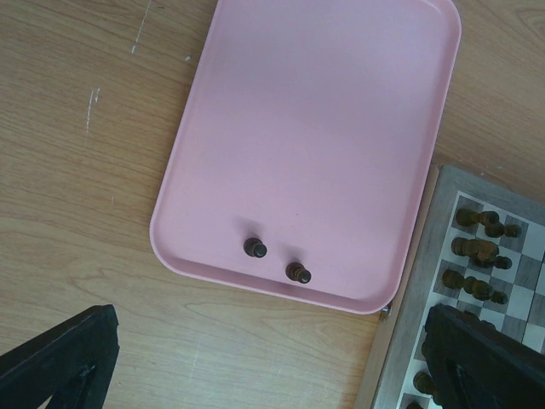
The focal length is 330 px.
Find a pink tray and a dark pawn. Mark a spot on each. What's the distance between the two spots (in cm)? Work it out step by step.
Pink tray: pixel (301, 151), depth ≈ 28.5 cm
Dark pawn: pixel (466, 217), depth ≈ 29.9 cm
Difference across the image ≈ 16.1 cm
Depth difference = 29.9 − 28.5 = 1.4 cm
Straight-line distance = √(difference across the image² + depth difference²) = √(16.1² + 1.4²) = 16.2 cm
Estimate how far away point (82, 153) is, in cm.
24.2
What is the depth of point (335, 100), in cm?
29.3
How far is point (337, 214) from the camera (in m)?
0.295
